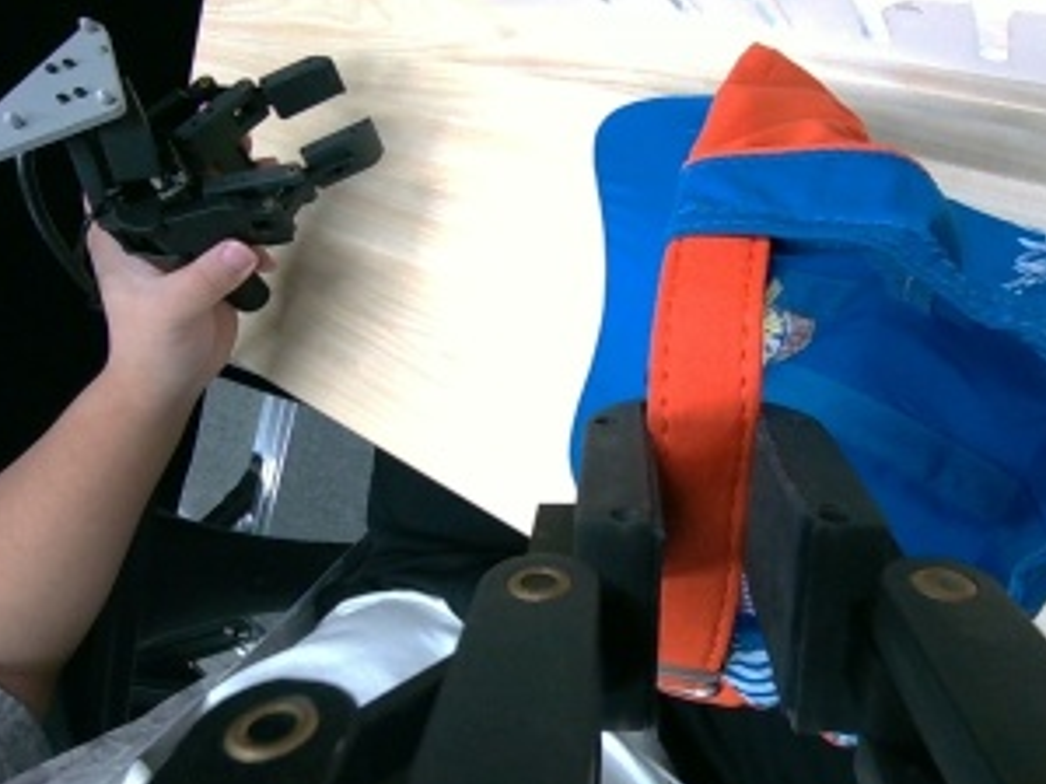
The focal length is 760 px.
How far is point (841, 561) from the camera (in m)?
0.076
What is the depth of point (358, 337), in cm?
45.2
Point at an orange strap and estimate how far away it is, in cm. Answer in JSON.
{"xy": [704, 379], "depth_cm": 11.0}
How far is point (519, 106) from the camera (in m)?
0.384
